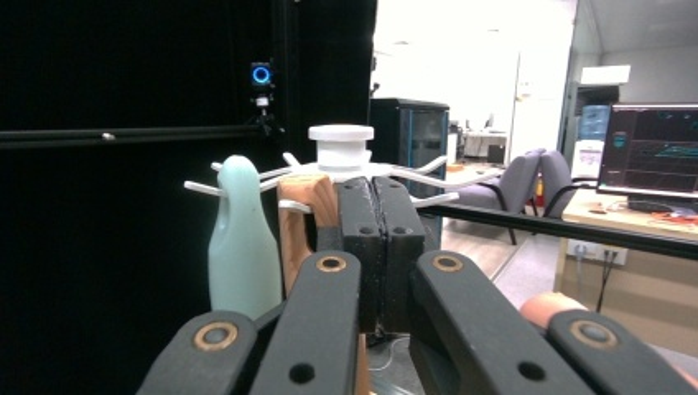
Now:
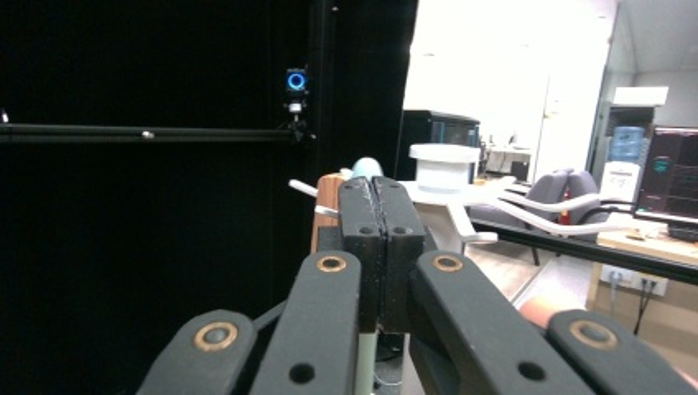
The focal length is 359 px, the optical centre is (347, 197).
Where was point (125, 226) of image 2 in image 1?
[93, 230]
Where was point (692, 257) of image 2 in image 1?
[647, 226]
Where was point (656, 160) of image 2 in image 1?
[614, 136]
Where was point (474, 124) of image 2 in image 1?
[444, 109]
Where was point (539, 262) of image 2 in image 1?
[516, 242]
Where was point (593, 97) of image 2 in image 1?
[561, 79]
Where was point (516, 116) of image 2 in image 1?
[488, 100]
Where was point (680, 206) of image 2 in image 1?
[638, 179]
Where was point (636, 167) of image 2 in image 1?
[602, 144]
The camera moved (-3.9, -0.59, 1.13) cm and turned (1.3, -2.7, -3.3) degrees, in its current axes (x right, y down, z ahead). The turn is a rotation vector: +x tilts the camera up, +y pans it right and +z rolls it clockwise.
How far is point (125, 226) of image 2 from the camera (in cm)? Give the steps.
Same point in image 1: (93, 230)
Lens distortion: small
Corrected for the turn = (93, 230) rotated by (-1.3, 2.7, 3.3) degrees = (116, 223)
Shift in x = 116 - 125 = -9 px, too small to triangulate
Estimated depth ≈ 99.9 cm
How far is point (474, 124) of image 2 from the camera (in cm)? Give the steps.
Same point in image 1: (444, 109)
Lens distortion: small
Corrected for the turn = (444, 109) rotated by (-1.3, 2.7, 3.3) degrees = (467, 123)
Shift in x = 467 - 474 = -7 px, too small to triangulate
Estimated depth ≈ 182.0 cm
